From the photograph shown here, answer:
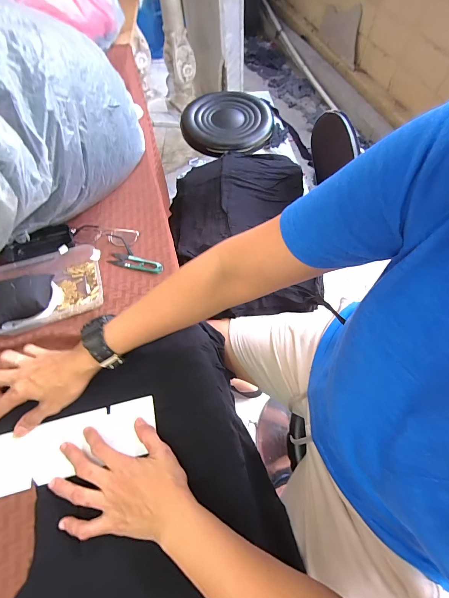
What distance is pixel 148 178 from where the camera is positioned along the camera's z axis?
0.625 m

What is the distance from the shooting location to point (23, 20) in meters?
0.423

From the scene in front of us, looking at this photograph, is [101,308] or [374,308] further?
[101,308]

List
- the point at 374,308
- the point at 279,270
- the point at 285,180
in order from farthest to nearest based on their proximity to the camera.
the point at 285,180
the point at 279,270
the point at 374,308

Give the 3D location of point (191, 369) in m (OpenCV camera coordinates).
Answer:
(-0.046, 0.105, 0.456)

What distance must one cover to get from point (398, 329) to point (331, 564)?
1.181 ft

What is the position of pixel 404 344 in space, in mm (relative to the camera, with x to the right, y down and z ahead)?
(168, 41, 257)

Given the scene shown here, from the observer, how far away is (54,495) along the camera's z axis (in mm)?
382

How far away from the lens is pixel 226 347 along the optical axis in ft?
1.943

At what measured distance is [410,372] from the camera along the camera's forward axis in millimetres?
259

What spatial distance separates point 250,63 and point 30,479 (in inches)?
95.38

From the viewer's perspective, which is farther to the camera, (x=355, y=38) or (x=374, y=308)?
(x=355, y=38)

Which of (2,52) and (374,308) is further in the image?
(2,52)

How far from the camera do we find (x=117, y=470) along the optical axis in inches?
14.69

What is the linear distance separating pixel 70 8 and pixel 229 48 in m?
0.759

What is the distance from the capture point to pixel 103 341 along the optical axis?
1.238 feet

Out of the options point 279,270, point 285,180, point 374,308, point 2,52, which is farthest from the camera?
point 285,180

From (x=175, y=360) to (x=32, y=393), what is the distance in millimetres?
181

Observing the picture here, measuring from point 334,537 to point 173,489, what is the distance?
26.0 cm

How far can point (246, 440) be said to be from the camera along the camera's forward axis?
530 mm

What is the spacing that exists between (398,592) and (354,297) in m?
0.415

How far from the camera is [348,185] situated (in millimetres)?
223

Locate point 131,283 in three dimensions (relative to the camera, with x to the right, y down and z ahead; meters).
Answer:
(-0.158, -0.031, 0.518)
